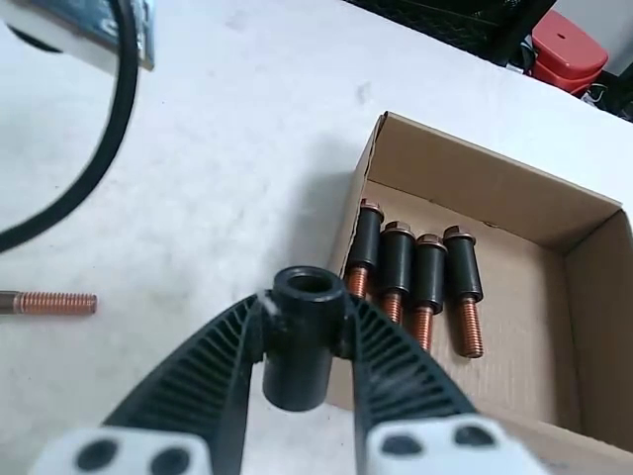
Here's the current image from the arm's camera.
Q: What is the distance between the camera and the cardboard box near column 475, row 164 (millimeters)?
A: 254 mm.
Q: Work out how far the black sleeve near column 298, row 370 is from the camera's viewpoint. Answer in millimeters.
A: 126 mm.
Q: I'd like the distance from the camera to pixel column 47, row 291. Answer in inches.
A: 7.7 in.
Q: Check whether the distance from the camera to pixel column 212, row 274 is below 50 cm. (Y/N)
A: Y.
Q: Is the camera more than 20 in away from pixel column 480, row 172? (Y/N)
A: N.
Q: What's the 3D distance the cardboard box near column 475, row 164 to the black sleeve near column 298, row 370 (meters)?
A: 0.177 m.
